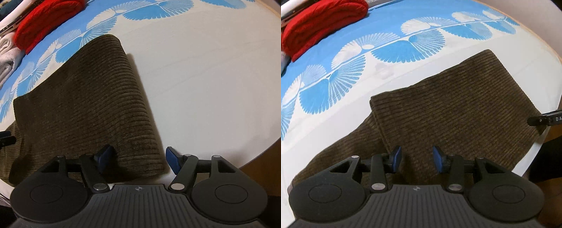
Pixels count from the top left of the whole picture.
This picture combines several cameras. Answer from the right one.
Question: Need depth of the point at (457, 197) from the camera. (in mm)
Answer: 52 mm

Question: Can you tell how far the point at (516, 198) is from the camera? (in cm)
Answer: 4.1 cm

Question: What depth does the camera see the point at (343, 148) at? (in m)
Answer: 0.214 m

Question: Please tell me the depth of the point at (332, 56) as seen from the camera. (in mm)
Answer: 416 mm

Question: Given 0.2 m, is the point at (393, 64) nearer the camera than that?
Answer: Nope

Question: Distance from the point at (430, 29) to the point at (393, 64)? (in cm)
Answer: 27.2 cm

